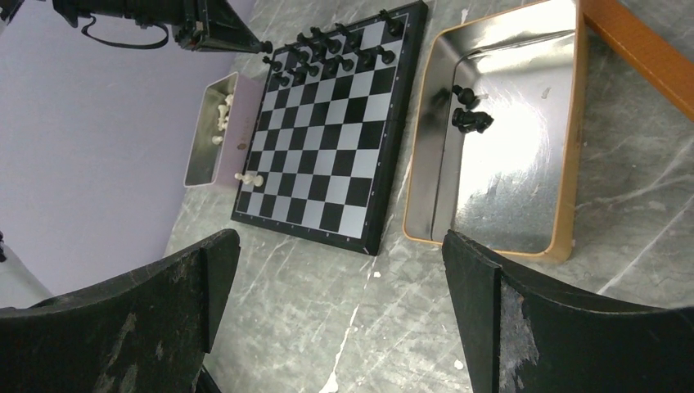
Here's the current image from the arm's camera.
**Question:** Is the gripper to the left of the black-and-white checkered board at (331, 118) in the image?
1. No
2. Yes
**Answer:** 1. No

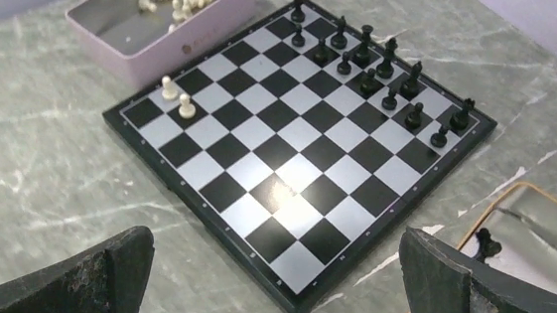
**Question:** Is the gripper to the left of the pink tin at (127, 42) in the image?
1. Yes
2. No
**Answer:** 2. No

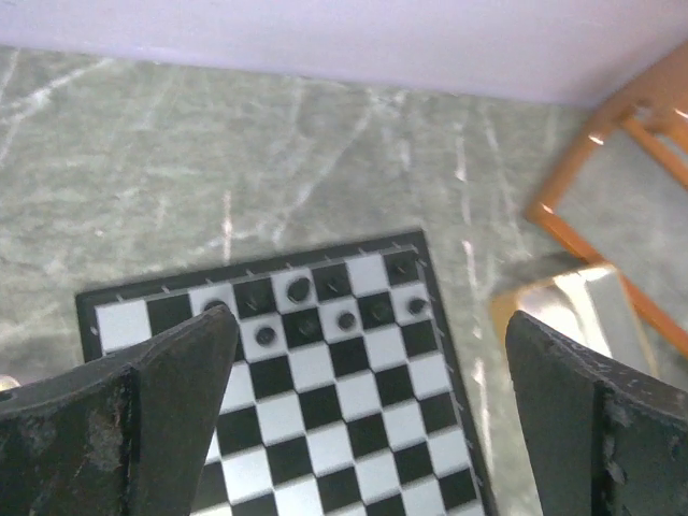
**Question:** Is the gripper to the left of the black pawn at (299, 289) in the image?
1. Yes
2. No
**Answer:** 2. No

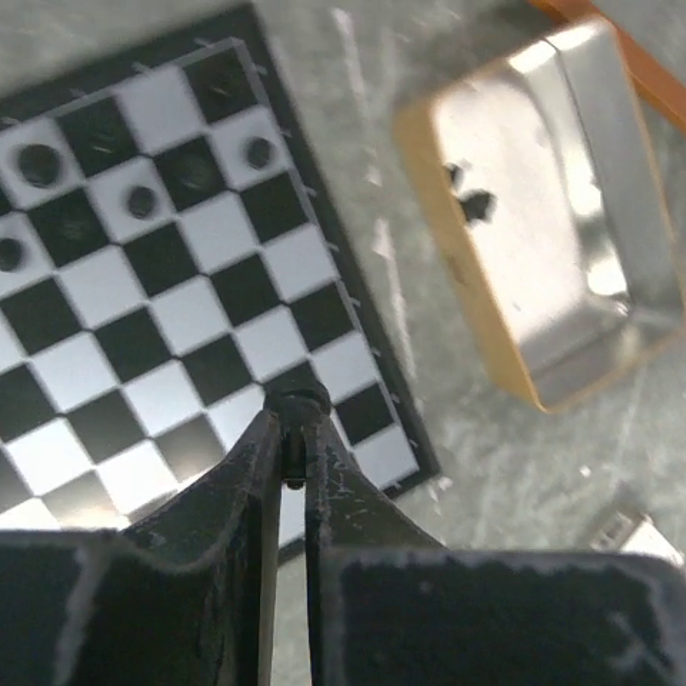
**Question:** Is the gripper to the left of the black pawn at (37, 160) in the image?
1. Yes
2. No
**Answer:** 2. No

